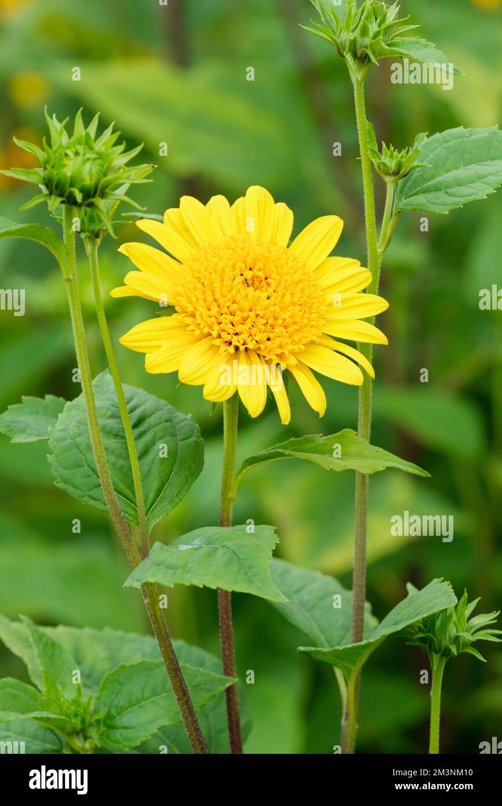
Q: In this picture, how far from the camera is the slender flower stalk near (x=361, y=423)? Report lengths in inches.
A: 17.0
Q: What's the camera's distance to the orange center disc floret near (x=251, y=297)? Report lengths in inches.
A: 16.7
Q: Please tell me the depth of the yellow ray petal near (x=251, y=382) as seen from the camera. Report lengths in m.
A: 0.410
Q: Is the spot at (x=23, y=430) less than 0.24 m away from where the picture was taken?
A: No
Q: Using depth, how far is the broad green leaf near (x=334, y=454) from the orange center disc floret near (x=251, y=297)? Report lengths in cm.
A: 5.1
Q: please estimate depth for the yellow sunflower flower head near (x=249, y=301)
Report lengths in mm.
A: 423
